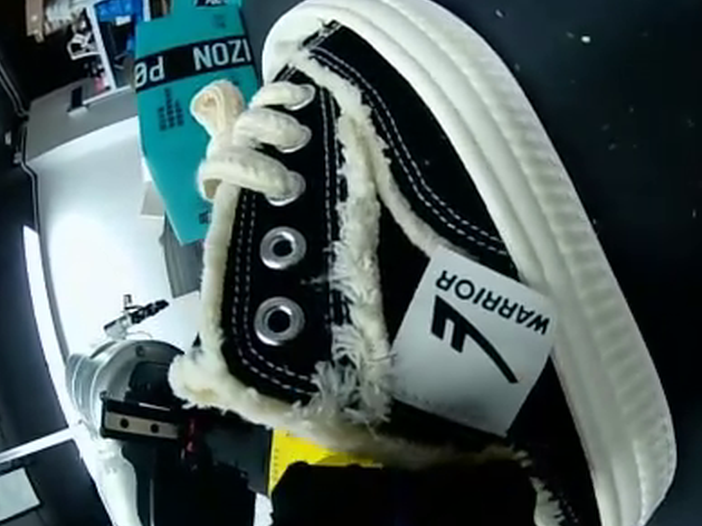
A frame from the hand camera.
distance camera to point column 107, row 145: 2382 mm
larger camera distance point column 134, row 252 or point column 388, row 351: point column 134, row 252
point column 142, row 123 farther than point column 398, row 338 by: 275 mm
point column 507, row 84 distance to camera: 92 mm
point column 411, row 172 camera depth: 93 mm
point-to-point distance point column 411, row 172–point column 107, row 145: 3102 mm
